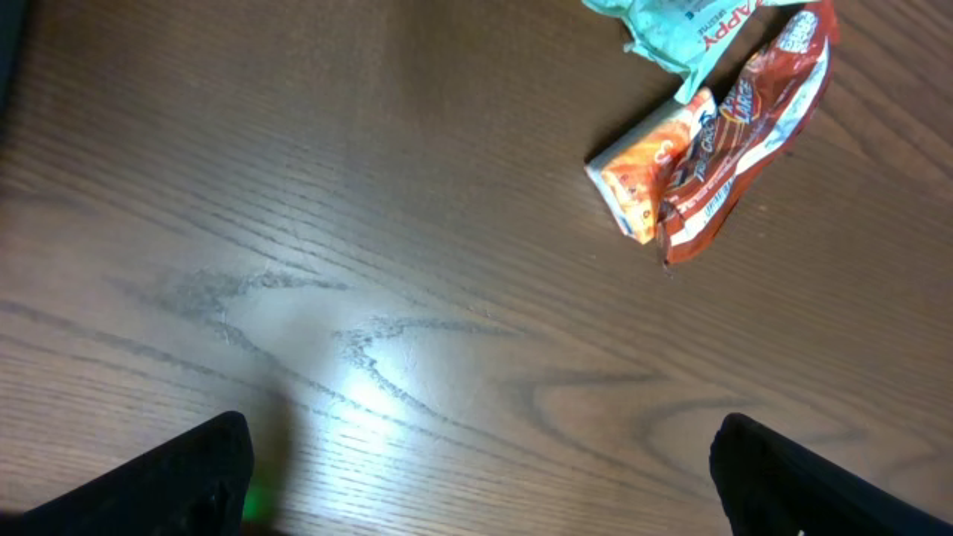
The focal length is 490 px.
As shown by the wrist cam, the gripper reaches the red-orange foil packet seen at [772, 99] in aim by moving up.
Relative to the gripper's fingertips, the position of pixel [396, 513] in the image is lower.
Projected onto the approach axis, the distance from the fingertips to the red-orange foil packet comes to 196 millimetres.
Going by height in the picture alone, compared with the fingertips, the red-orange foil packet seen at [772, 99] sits higher.
